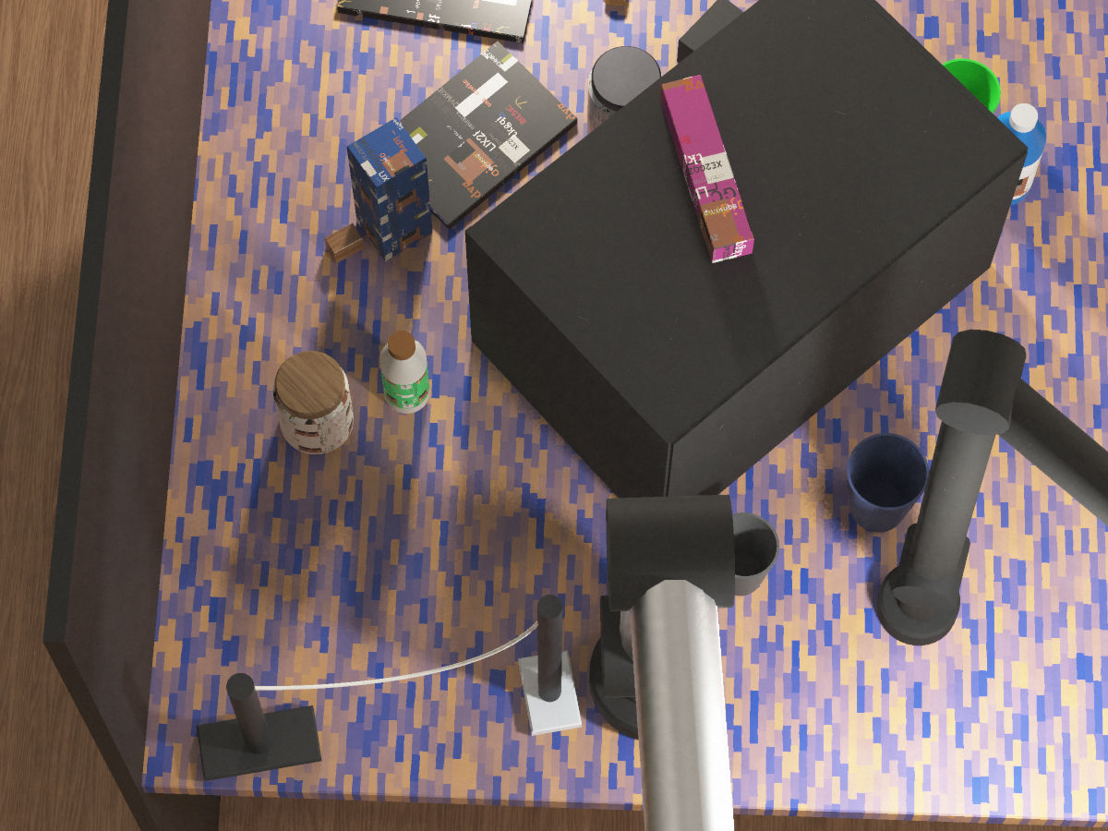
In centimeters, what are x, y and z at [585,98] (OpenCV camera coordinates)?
(3.8, -37.4, 358.1)

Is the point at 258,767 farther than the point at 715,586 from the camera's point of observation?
Yes

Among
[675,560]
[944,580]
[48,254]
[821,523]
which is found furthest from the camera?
[48,254]

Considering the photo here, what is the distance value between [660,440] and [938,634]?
0.422 metres

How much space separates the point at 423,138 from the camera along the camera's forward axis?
354.5 centimetres

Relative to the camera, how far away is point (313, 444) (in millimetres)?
3380

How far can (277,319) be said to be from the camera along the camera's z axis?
347.6cm

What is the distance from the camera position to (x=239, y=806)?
4004mm

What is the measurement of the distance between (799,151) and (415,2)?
61.2 centimetres

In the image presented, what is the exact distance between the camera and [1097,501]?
2.761 metres

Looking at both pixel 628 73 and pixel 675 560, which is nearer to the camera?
pixel 675 560

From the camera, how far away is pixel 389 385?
11.059 ft

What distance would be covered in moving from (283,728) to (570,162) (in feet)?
2.247

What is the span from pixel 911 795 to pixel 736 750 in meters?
0.195

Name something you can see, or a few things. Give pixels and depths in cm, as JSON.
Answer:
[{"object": "bottle", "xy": [404, 373], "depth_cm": 333.4}, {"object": "cup", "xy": [885, 480], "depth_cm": 339.6}]

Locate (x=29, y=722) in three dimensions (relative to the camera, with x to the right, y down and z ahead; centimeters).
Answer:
(-69.9, 40.9, 404.5)

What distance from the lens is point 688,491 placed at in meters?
3.291

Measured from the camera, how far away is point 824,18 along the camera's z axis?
3283mm
